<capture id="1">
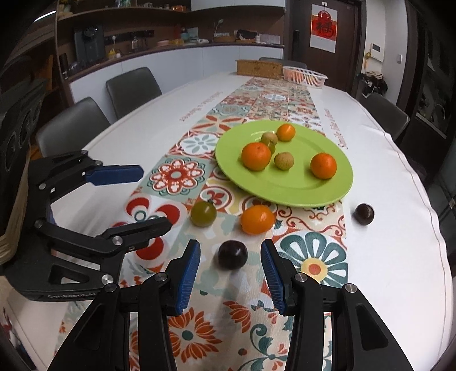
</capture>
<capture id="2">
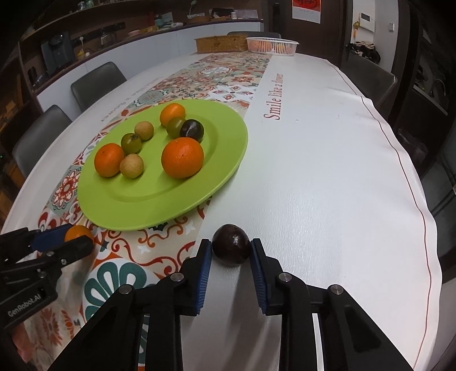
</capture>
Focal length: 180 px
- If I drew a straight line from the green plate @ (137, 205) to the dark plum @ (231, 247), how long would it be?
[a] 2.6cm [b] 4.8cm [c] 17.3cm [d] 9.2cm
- [d] 9.2cm
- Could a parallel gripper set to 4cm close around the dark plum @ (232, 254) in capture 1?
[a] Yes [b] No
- [a] Yes
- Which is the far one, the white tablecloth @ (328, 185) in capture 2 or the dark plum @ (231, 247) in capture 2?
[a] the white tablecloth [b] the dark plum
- [a] the white tablecloth
